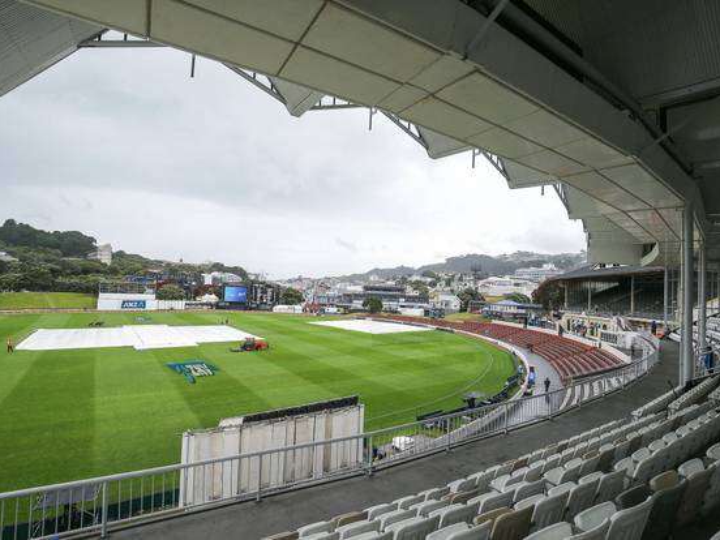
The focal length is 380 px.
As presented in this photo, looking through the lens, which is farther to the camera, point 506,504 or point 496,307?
point 496,307

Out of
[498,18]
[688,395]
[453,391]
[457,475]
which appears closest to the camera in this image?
[498,18]

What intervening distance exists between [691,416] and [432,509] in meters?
6.70

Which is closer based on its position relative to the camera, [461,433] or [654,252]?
[461,433]

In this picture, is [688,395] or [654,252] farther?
[654,252]

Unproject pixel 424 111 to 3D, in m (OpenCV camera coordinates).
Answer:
(1.08, -2.65, 6.41)

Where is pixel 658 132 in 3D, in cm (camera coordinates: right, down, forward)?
(721, -333, 931)

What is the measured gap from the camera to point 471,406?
17.4 metres

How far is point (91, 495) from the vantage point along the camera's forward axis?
9376mm

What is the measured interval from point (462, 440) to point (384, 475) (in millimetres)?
2568

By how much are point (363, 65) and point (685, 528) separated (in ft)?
22.4

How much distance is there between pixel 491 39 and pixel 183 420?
53.4ft

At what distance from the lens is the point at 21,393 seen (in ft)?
58.9

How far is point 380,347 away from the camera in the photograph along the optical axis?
3598 centimetres

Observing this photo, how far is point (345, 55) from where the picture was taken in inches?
194

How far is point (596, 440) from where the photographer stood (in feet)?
22.4

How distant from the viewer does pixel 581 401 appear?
1202 cm

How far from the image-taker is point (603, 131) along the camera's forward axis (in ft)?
23.2

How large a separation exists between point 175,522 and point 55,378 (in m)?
20.5

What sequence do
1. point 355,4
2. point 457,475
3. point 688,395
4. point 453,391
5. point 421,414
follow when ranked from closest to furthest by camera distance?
point 355,4
point 457,475
point 688,395
point 421,414
point 453,391

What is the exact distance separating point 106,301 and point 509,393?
69029 mm

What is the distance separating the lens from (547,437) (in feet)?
30.4

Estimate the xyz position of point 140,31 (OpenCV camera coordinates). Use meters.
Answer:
(-2.58, -2.79, 4.49)
